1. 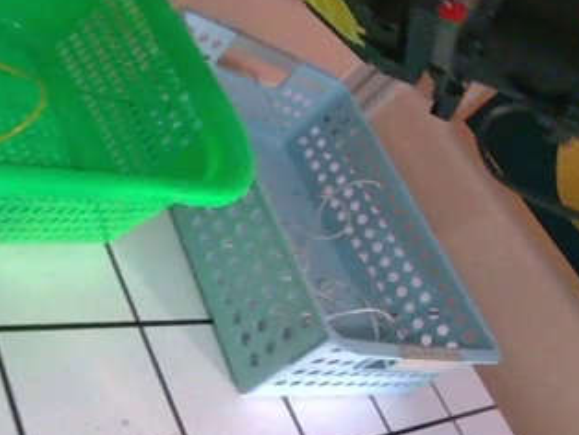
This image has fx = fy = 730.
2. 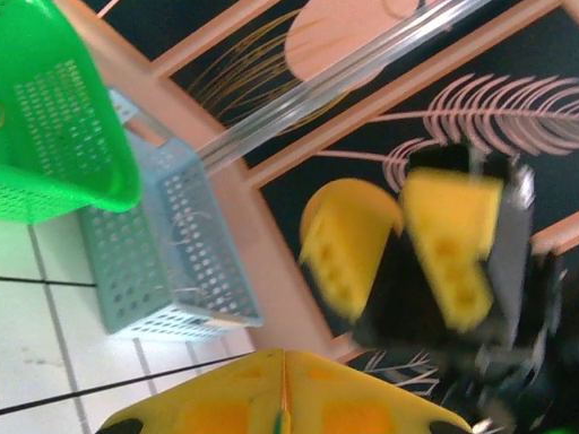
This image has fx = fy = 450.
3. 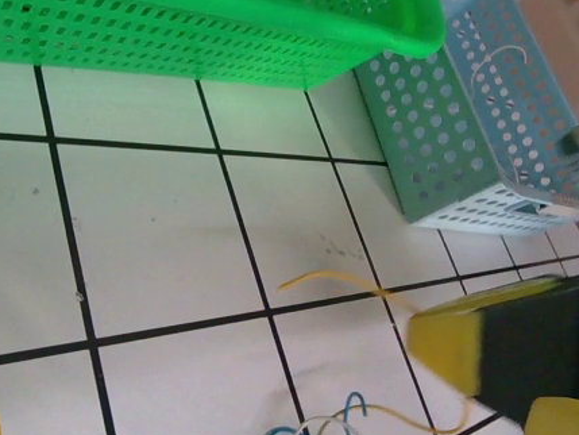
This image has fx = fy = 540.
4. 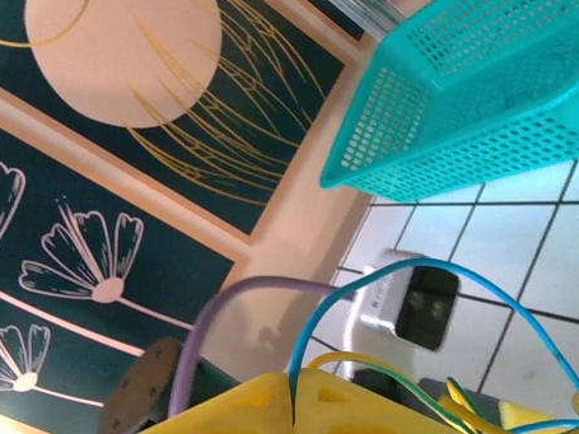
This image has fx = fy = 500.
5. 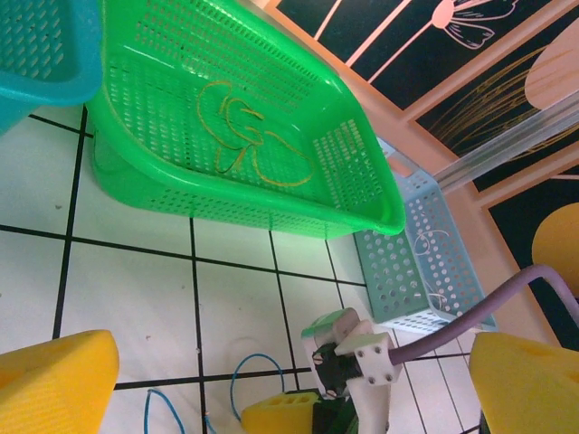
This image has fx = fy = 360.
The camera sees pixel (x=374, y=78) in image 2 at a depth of 82.5cm.
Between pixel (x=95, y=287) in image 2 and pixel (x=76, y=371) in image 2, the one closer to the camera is pixel (x=76, y=371) in image 2.
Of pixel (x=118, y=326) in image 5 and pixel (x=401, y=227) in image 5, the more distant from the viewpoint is pixel (x=401, y=227) in image 5.
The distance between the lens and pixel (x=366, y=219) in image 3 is 38.1cm.
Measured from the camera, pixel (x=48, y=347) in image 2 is 34.9cm away.
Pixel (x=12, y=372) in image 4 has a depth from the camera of 62.0cm.
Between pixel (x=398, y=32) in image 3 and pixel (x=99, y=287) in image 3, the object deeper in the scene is pixel (x=398, y=32) in image 3.
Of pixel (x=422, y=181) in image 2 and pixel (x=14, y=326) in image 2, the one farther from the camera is pixel (x=14, y=326) in image 2.
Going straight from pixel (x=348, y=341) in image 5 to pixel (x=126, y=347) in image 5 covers 15.4cm.
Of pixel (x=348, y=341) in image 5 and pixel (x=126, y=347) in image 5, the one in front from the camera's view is pixel (x=348, y=341) in image 5.
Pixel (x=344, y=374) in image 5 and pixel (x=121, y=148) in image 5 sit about 17.5cm from each other.
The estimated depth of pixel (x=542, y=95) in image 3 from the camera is 53.7cm.
